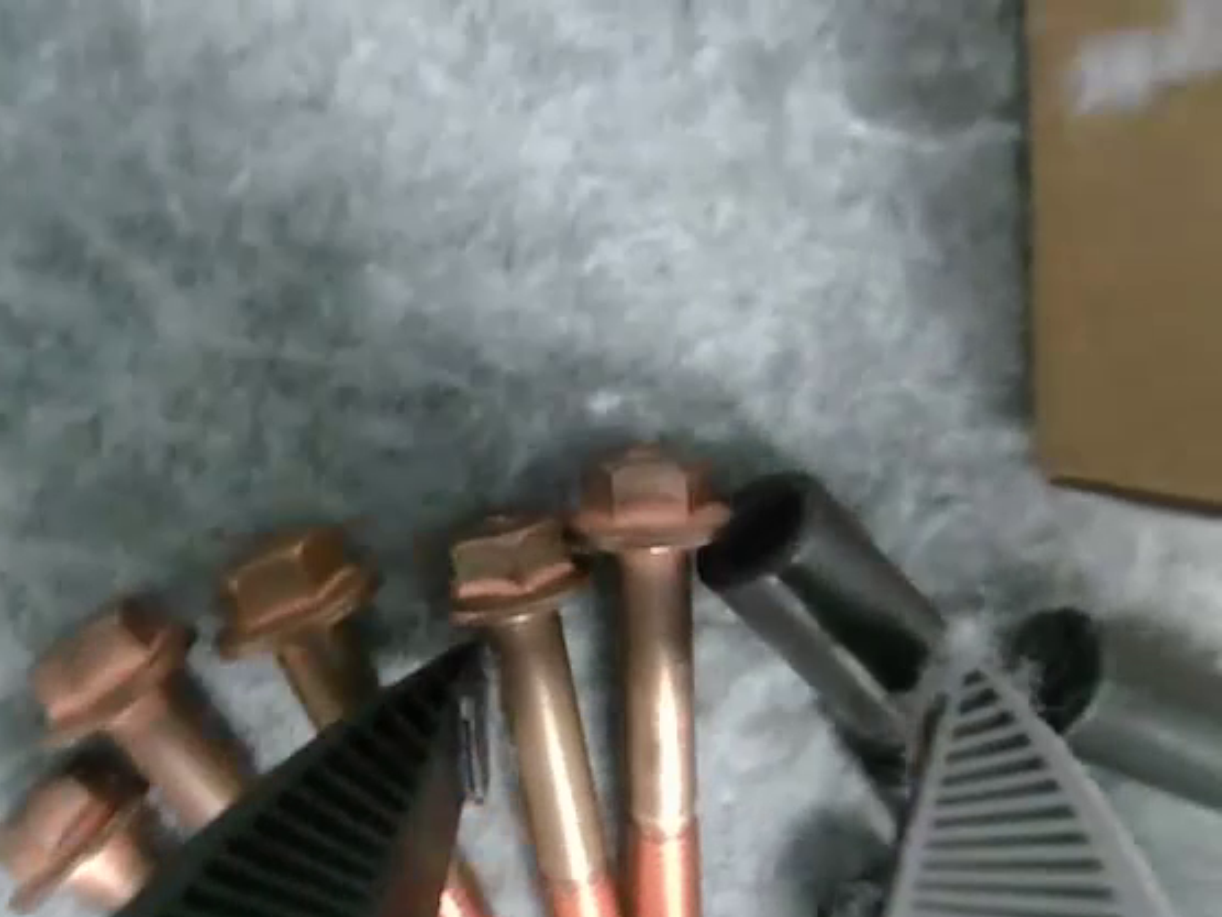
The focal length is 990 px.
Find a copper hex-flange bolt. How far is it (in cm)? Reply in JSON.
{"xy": [110, 676], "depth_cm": 10.9}
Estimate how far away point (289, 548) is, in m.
0.111
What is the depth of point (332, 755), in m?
0.105
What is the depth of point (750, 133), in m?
0.111
